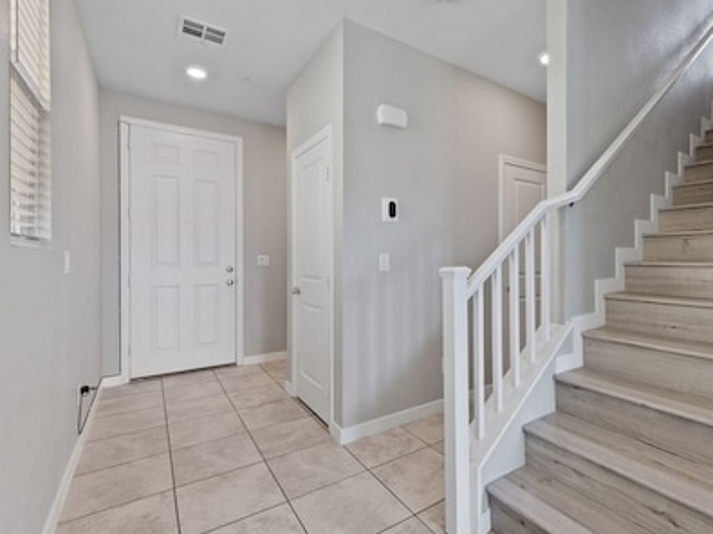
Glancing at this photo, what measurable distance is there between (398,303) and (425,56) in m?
1.79

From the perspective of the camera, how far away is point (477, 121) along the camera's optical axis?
3065mm

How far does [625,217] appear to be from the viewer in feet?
7.29

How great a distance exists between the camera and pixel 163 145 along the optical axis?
394 cm

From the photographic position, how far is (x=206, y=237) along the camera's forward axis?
412cm

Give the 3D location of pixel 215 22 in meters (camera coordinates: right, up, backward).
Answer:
(-0.83, 1.53, -2.62)

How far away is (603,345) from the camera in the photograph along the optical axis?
1836 millimetres

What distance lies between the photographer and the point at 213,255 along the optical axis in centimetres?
416

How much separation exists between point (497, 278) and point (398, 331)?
3.88 ft

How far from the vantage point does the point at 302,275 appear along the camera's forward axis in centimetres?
320

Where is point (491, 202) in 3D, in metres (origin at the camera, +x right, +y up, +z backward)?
(1.15, 0.54, -3.14)

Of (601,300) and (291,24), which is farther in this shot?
(291,24)

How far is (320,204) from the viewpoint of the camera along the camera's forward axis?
113 inches

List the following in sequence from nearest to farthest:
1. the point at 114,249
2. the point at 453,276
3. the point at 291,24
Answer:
1. the point at 453,276
2. the point at 291,24
3. the point at 114,249

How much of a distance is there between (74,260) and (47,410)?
98cm

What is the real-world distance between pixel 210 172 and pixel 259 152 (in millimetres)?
533

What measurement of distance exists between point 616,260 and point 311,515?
211 cm

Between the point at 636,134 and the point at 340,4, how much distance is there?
198 centimetres

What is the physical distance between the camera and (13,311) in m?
1.47

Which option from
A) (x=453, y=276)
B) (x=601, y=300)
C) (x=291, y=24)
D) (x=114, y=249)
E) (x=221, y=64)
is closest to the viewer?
(x=453, y=276)

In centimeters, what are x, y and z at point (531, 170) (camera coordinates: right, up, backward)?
(162, 88, -339)

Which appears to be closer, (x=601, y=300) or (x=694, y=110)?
(x=601, y=300)

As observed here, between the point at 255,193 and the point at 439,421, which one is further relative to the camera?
the point at 255,193
